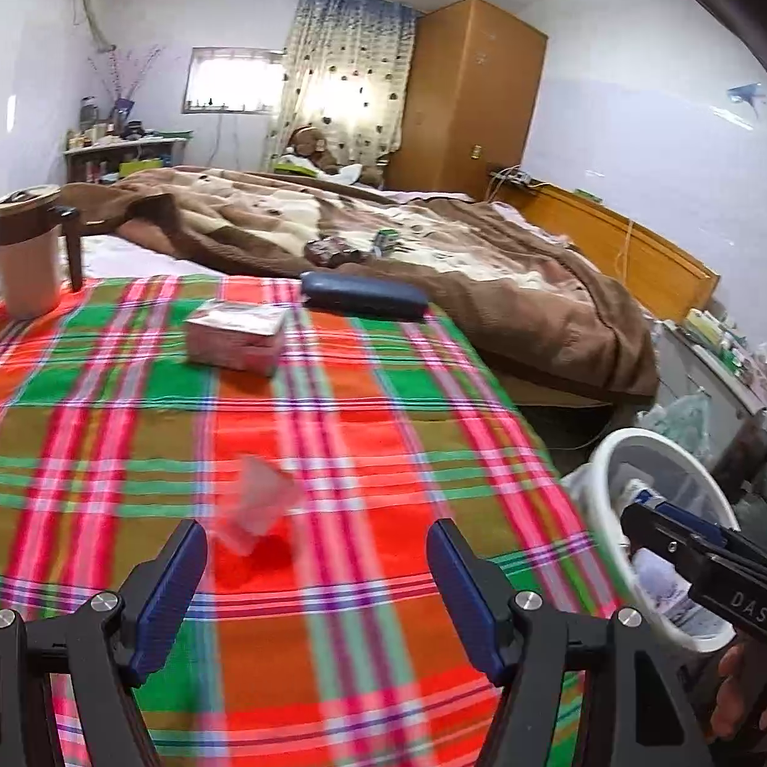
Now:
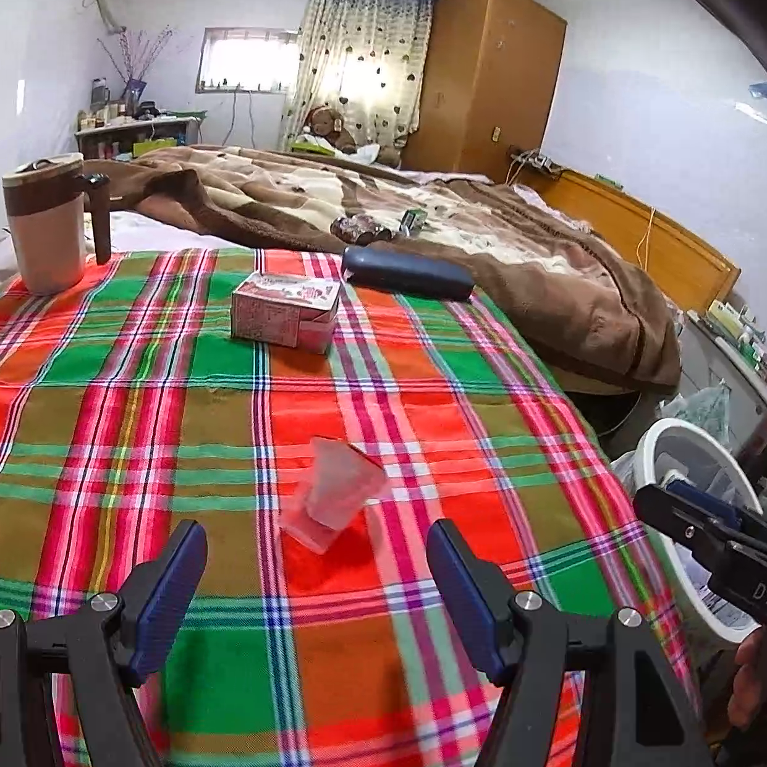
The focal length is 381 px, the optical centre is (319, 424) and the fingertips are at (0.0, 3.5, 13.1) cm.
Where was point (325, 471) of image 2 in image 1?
[252, 485]
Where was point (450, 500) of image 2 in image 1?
[376, 511]
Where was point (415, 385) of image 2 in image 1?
[355, 404]
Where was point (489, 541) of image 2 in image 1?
[413, 550]
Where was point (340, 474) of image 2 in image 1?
[260, 486]
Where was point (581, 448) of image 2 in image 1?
[524, 461]
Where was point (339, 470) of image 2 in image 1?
[259, 482]
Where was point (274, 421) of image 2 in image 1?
[217, 438]
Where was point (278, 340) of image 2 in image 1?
[226, 364]
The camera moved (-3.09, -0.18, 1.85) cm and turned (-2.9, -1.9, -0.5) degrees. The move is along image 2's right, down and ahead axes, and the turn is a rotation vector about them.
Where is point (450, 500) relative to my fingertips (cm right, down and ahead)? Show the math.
Same point in image 1: (376, 511)
Lens distortion: too large to triangulate
Depth: about 19.3 cm
Right of the camera: about 7.0 cm
Down from the camera: about 4.1 cm
From the fingertips = (right, down, depth) - fingertips = (7.0, 4.1, 19.3) - (0.0, 3.5, 13.1) = (7.0, 0.6, 6.2) cm
Is that point where the fingertips would close? no
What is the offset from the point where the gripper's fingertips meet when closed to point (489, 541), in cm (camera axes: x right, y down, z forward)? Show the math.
Same point in image 1: (413, 550)
Lens distortion: too large to triangulate
Depth: about 17.7 cm
Right of the camera: about 8.8 cm
Down from the camera: about 6.1 cm
From the fingertips = (right, down, depth) - fingertips = (8.8, 6.1, 17.7) - (0.0, 3.5, 13.1) = (8.8, 2.6, 4.6) cm
Is that point where the fingertips would close? no
